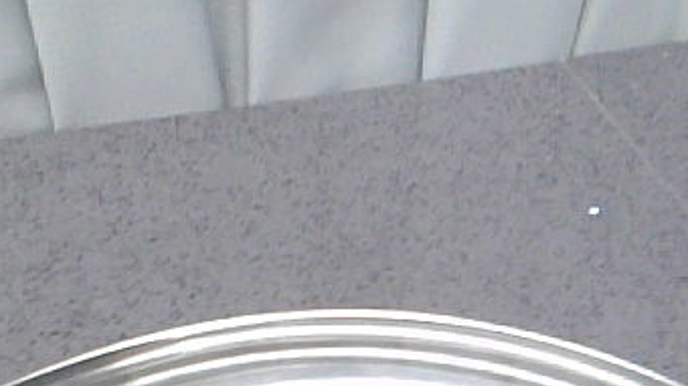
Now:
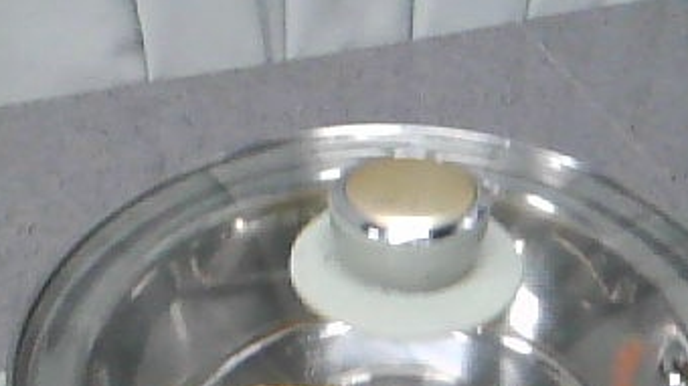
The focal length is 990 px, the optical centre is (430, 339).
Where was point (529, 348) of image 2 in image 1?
out of view
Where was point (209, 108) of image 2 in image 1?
[133, 174]
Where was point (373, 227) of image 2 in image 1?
out of view
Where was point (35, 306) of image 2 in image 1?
out of view
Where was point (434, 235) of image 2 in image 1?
out of view
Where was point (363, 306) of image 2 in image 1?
out of view
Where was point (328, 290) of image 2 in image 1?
out of view
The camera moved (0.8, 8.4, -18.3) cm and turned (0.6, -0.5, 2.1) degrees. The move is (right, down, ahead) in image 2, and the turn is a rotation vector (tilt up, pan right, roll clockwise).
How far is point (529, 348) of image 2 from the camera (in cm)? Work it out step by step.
Same point in image 1: out of view, so can't triangulate
Depth ≈ 41.9 cm
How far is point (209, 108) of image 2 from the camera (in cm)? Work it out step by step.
Same point in image 1: (133, 174)
Lens distortion: small
With the camera's turn undone = (133, 174) rotated by (-0.6, 0.5, -2.1) degrees = (137, 196)
Shift in y = 196 - 108 = 88 px
Pixels from centre = 196 - 339 = -143 px
Depth = (focal length * move down - pixels from centre * move ahead) / shift = (990 * 8.4 - (-143) * (-18.3)) / 88 = (8316 - 2616.9) / 88 = 5699.1 / 88 = 64.8 cm
